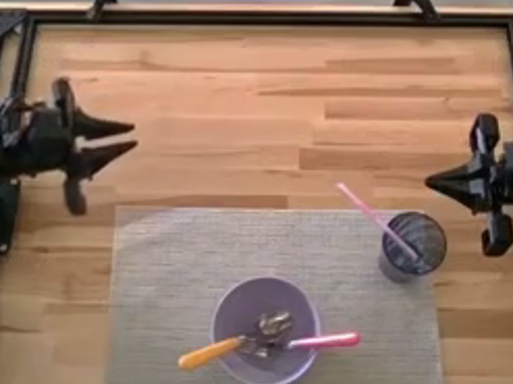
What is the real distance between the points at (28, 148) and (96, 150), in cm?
8.5
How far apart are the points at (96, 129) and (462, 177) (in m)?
0.494
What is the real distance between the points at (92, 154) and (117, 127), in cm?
5.3
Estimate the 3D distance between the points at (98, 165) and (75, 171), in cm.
4.5
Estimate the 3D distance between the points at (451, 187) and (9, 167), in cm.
57.4
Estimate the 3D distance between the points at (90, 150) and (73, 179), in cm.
4.6
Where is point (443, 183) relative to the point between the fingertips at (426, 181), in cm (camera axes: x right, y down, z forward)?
1.9, 0.2, -1.2
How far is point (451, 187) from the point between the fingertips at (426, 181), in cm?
3.4
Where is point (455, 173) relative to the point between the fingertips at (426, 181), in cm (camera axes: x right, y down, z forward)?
3.7, -1.2, -0.8
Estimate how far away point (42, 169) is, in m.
0.858
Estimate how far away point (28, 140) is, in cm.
84.7
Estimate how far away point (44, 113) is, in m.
0.806
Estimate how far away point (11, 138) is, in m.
0.849
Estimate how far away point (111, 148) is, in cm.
86.9
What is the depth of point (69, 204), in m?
0.819
